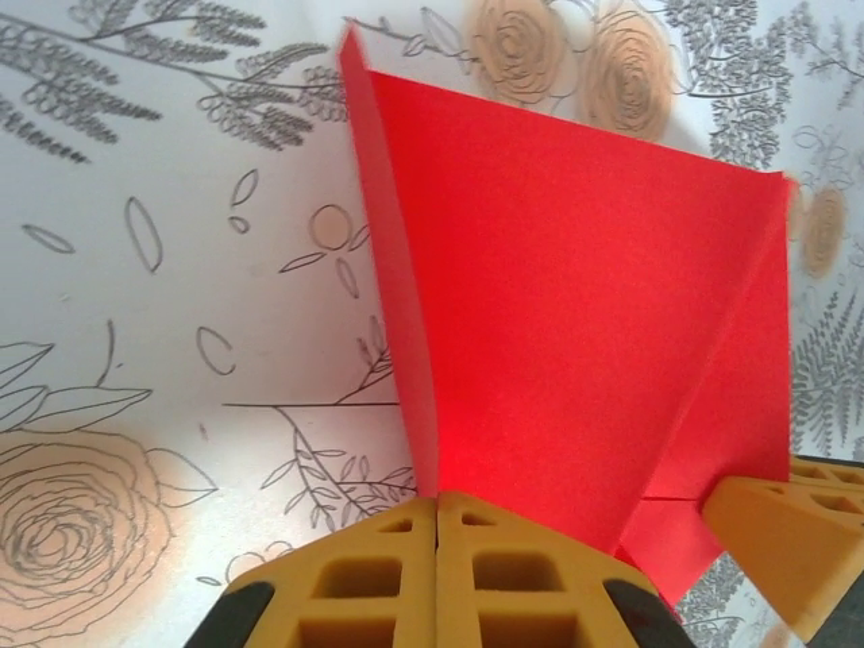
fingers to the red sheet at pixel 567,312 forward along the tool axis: 43 mm.
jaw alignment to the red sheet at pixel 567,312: 30 mm right and 22 mm up.
